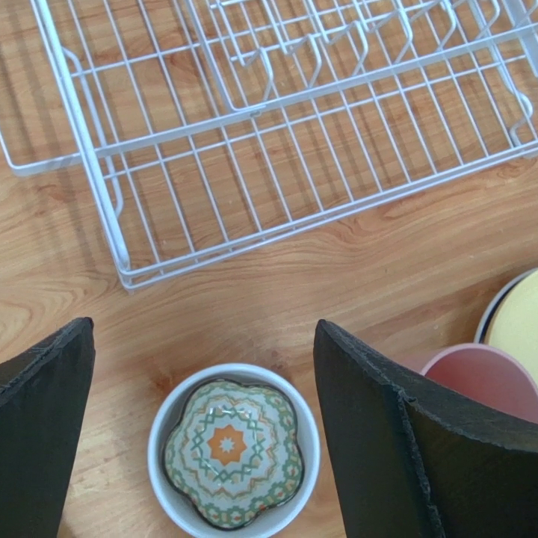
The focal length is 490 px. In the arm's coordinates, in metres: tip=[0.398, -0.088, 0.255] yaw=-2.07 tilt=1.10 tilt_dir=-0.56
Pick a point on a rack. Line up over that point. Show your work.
Rack: pixel (267, 114)
Going straight down, the gripper lands at: (171, 364)
Gap right in the image ~ 0.079 m
Gap up in the image ~ 0.216 m
Image right, in the arm's axes = (cos(yaw), sin(yaw)) = (cos(-2.07), sin(-2.07)) = (-0.479, -0.878)
Image up, in the arm's axes = (-sin(yaw), cos(yaw)) = (0.878, -0.479)
Move = gap right * image right + gap up * image up = 0.079 * (-0.479, -0.878) + 0.216 * (0.878, -0.479) = (0.152, -0.173) m
New position = tip + move = (0.398, -0.088) + (0.152, -0.173) = (0.550, -0.261) m
Distance to move = sqrt(0.152**2 + (-0.173)**2) = 0.230 m
Lined up before moving (within 0.02 m)? 0.230 >= 0.02, so no
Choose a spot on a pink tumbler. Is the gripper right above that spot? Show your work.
Pink tumbler: pixel (473, 368)
Going straight down, the gripper lands at: (171, 364)
Gap right in the image ~ 0.187 m
Gap up in the image ~ -0.005 m
Image right, in the arm's axes = (cos(yaw), sin(yaw)) = (cos(-2.07), sin(-2.07)) = (-0.479, -0.878)
Image up, in the arm's axes = (-sin(yaw), cos(yaw)) = (0.878, -0.479)
Move = gap right * image right + gap up * image up = 0.187 * (-0.479, -0.878) + (-0.005) * (0.878, -0.479) = (-0.094, -0.162) m
New position = tip + move = (0.398, -0.088) + (-0.094, -0.162) = (0.304, -0.250) m
Distance to move = sqrt((-0.094)**2 + (-0.162)**2) = 0.187 m
Lined up (within 0.02 m)? 0.187 >= 0.02, so no
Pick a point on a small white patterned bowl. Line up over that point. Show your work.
Small white patterned bowl: pixel (247, 383)
Going straight down, the gripper lands at: (171, 364)
Gap right in the image ~ 0.055 m
Gap up in the image ~ -0.015 m
Image right, in the arm's axes = (cos(yaw), sin(yaw)) = (cos(-2.07), sin(-2.07)) = (-0.479, -0.878)
Image up, in the arm's axes = (-sin(yaw), cos(yaw)) = (0.878, -0.479)
Move = gap right * image right + gap up * image up = 0.055 * (-0.479, -0.878) + (-0.015) * (0.878, -0.479) = (-0.040, -0.041) m
New position = tip + move = (0.398, -0.088) + (-0.040, -0.041) = (0.358, -0.129) m
Distance to move = sqrt((-0.040)**2 + (-0.041)**2) = 0.057 m
Lined up before moving (within 0.02 m)? 0.057 >= 0.02, so no
